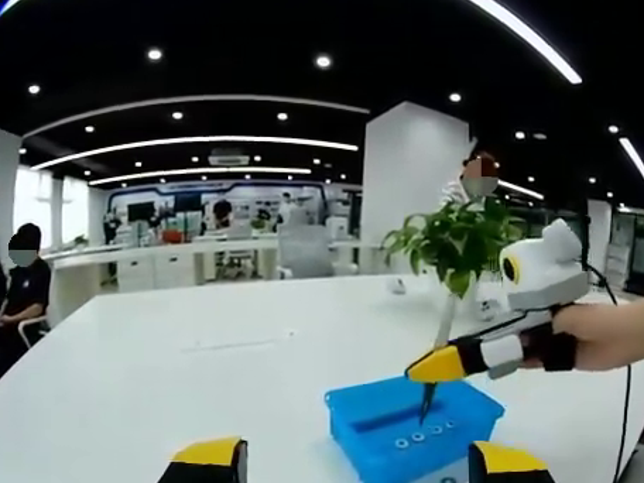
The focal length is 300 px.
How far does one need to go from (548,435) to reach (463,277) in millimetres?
468

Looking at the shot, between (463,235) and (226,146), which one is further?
(226,146)

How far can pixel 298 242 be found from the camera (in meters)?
2.356

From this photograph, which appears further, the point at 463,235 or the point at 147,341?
the point at 463,235

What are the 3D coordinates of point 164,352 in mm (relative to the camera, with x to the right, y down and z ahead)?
(-311, 194, 490)

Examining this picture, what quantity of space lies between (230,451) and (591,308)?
271 millimetres

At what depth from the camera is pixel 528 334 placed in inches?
7.30

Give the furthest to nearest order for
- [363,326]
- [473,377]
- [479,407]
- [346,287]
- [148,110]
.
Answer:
[148,110], [346,287], [363,326], [473,377], [479,407]

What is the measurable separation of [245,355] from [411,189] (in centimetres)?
291.7

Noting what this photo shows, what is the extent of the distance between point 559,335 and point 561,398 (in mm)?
248

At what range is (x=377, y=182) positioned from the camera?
3609mm

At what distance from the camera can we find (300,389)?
38.7 centimetres

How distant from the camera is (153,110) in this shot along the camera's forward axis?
3.492 meters

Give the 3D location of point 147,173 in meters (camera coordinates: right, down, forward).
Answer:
(-3.500, -1.522, 5.174)

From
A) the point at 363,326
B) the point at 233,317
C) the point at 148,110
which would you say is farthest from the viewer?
the point at 148,110

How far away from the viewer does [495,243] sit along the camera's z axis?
0.637m

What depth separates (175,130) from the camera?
4.312 metres

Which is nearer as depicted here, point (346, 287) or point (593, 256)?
point (346, 287)

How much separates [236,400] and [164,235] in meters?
5.305

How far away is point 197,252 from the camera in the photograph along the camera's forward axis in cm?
253.4

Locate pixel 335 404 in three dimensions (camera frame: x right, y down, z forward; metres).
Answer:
(0.010, 0.161, 0.265)

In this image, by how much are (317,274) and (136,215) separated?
4.012 m

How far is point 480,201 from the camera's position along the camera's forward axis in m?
0.712
